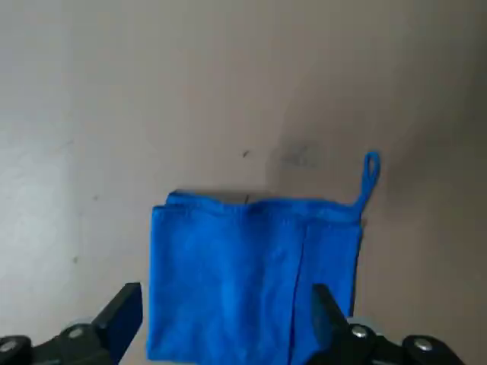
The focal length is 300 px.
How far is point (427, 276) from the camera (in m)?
0.251
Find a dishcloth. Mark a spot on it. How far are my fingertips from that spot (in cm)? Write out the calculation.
Where the fingertips would meet: at (228, 286), depth ≈ 15.6 cm
Dishcloth: at (254, 274), depth ≈ 23.9 cm
Forward = object depth - fingertip depth = 23.9 - 15.6 = 8.3 cm
Right of the fingertips ≈ 1.7 cm
Down from the fingertips ≈ 2.0 cm
Distance = √(forward² + right² + down²) = √(8.3² + 1.7² + 2.0²) = 8.7 cm
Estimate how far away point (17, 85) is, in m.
0.213
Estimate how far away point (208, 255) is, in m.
0.235
